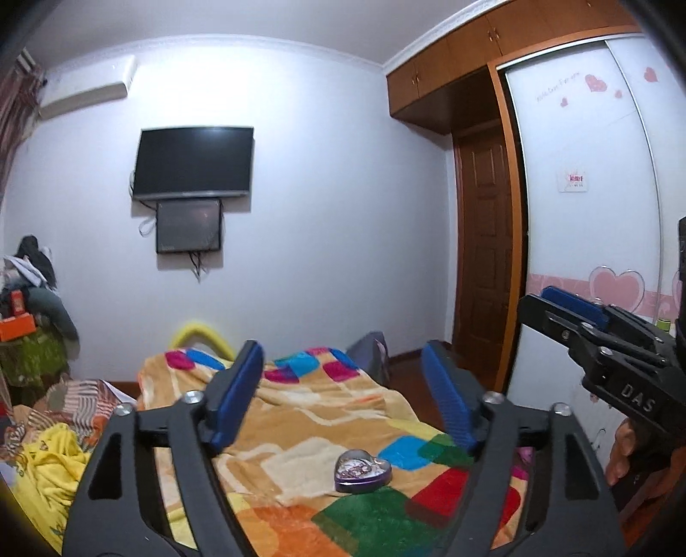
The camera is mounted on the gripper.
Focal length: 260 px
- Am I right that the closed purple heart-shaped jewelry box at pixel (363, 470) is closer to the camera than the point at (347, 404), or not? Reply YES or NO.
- YES
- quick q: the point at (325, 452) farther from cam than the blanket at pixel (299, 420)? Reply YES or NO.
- NO
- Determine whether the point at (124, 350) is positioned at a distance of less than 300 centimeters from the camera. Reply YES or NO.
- YES
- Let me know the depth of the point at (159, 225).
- roughly 117.0 centimeters
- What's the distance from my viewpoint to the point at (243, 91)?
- roughly 133.2 centimeters
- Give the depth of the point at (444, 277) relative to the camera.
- roughly 226.7 centimeters
